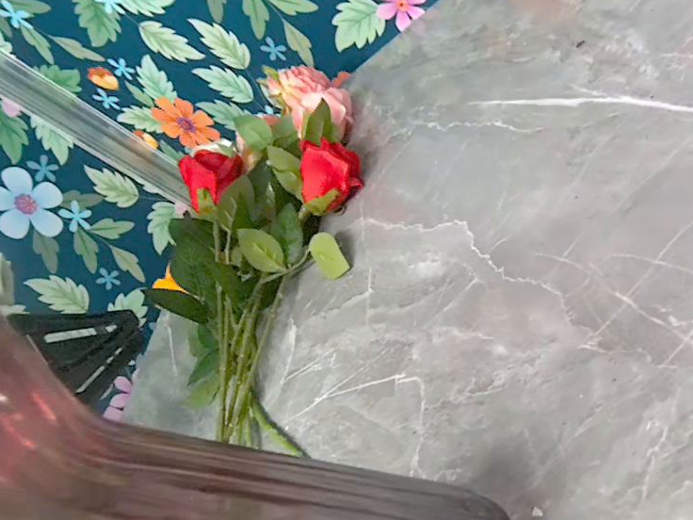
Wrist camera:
How far away from the viewer does the point at x=571, y=398 sit, in mm? No need to be exact. Write numbers in words. -> Two hundred seventy-four millimetres.
How far does the camera sit from the point at x=438, y=71, in mm? No need to be exact. Write numbers in words. -> Five hundred fifty-one millimetres.
Given 160 millimetres, is the point at x=572, y=135 nearer the camera than that? Return a boolean. -> False
Depth-wise, the point at x=555, y=260 or the point at x=86, y=519: which comes first? -> The point at x=86, y=519.
How far off is the point at x=12, y=79 from whoever took this picture, in mm? No need to be exact. Write numbers in words. -> Nine hundred one millimetres.
Give the 3D distance separating the point at x=86, y=519 and the point at x=438, y=71. Measure in mm. No need to be exact. Write numbers in words. -> Four hundred fifty-eight millimetres.
What is the distance between the camera and the point at x=508, y=227, in mm? No need to be exact. Write numbers in words. -> Three hundred seventy-three millimetres.
Judging from the image, how far is the point at x=508, y=227 from the point at x=12, y=79, in mm? No need to be exact. Write numbers in words. -> Seven hundred forty-one millimetres.
